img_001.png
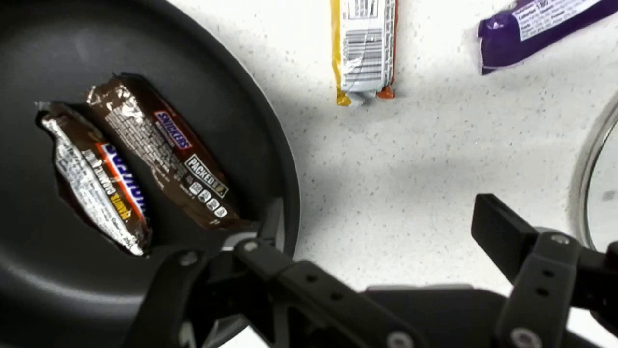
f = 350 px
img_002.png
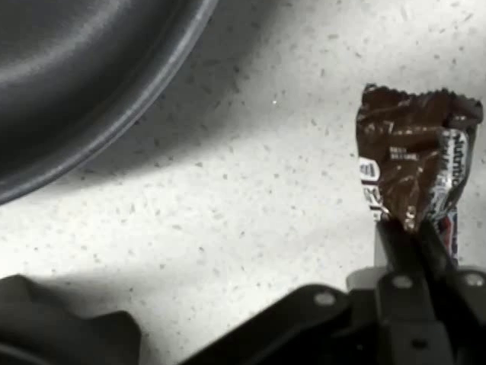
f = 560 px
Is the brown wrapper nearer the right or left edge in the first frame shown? left
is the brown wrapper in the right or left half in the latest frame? right
